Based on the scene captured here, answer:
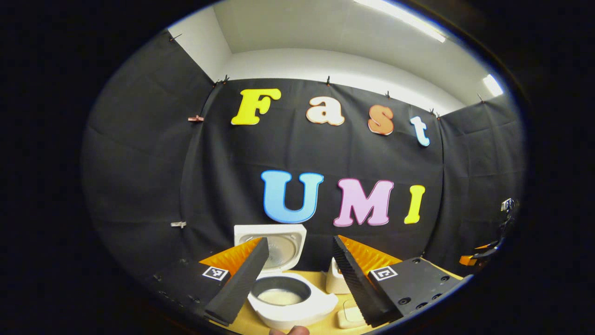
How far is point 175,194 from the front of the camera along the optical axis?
63.9 cm

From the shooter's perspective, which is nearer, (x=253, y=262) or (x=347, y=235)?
(x=253, y=262)

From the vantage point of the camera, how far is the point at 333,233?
28.90 inches

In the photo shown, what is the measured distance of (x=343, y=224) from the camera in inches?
29.15

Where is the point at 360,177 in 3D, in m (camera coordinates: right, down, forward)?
(0.349, 0.044, 0.779)

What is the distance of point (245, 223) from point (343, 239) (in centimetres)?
73.7

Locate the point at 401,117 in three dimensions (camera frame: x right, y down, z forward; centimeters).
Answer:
(75.9, -43.6, 83.1)

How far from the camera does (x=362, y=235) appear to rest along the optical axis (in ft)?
2.366

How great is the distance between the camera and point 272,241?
0.412 metres

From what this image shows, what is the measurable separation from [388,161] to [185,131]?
1277 millimetres

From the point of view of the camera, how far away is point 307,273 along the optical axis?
0.642 m

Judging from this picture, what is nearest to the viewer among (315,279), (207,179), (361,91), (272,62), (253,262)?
(253,262)

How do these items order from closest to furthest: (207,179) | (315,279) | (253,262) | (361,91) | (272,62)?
(253,262)
(315,279)
(207,179)
(361,91)
(272,62)

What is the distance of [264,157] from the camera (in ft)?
2.686

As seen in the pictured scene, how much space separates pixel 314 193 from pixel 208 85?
1.184m

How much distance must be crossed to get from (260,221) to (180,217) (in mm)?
516

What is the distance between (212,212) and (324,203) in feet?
2.142

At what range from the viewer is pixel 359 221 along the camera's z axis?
2.416ft

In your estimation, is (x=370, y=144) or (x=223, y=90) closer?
(x=370, y=144)

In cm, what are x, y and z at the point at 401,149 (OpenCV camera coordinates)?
(67.3, -15.8, 79.3)

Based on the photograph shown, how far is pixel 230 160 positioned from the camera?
0.814 metres

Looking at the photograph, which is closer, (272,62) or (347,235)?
(347,235)

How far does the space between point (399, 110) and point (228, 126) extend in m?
1.235
